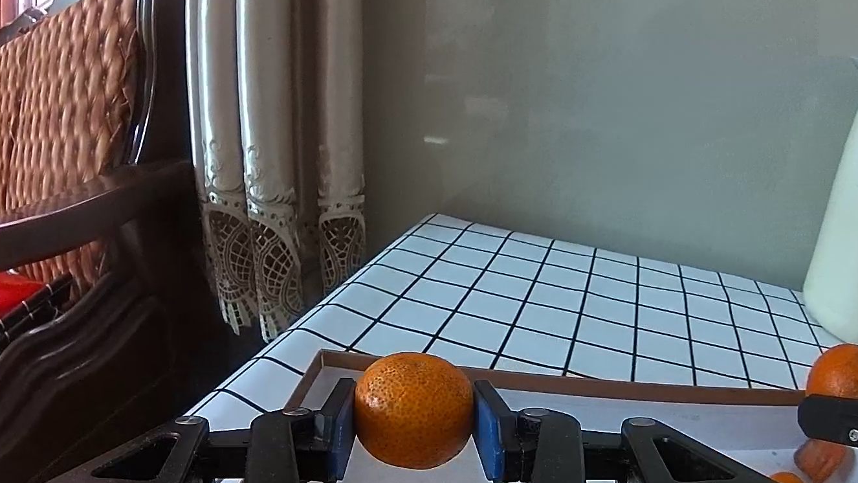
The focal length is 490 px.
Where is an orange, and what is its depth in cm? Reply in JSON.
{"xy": [413, 401], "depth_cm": 12.9}
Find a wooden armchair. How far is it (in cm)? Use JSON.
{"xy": [65, 164], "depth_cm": 58.9}
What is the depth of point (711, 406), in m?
0.22
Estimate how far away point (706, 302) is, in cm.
39.3
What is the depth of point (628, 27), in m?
0.42
